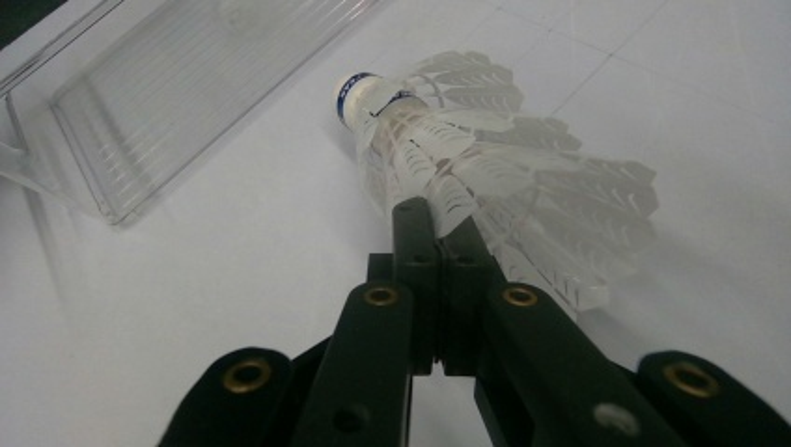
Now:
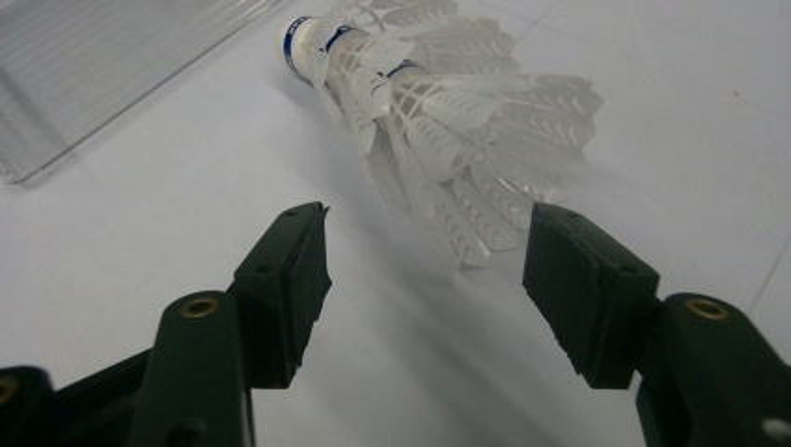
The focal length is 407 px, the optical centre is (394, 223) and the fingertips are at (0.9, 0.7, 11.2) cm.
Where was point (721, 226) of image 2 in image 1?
out of view
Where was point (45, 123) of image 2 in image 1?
[138, 166]
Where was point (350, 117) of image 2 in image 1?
[388, 189]
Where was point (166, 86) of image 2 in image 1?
[235, 128]
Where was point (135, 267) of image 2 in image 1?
[204, 313]
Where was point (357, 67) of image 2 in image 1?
[406, 141]
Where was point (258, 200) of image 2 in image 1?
[309, 256]
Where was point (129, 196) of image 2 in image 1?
[201, 241]
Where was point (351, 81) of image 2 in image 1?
[397, 152]
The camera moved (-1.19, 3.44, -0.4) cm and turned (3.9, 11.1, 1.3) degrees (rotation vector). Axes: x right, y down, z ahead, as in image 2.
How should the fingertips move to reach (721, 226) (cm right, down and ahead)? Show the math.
In image 1: out of view, so can't triangulate
Depth by eye ≈ 13.0 cm
Right of the camera = (x - centre x) · depth / focal length = (721 - 394) · 13.0 / 407 = 10.4 cm
Down from the camera = (y - centre y) · depth / focal length = (226 - 223) · 13.0 / 407 = 0.1 cm
Offset = (right, down, depth) - fingertips = (10.4, 0.1, 13.0) - (0.9, 0.7, 11.2) = (9.5, -0.6, 1.8) cm
Would closing now pinch that exact spot? no
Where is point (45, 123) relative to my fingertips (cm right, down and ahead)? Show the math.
In image 1: (138, 166)
Lens distortion: small
Corrected for the turn = (138, 166) rotated by (-3.9, -11.1, -1.3) degrees = (12, 195)
Disparity in y = 195 - 123 = 72 px
Pixels from centre = 195 - 223 = -28 px
Depth = (focal length · move down - pixels from centre · move ahead) / disparity = (407 · 3.44 - (-28) · (-0.4)) / 72 = (1400.08 - 11.2) / 72 = 1388.88 / 72 = 19.3 cm
Right of the camera ≈ -16.7 cm
Down from the camera ≈ -4.8 cm
Offset = (right, down, depth) - fingertips = (-16.7, -4.8, 19.3) - (0.9, 0.7, 11.2) = (-17.6, -5.5, 8.1) cm
Would closing now pinch that exact spot? no
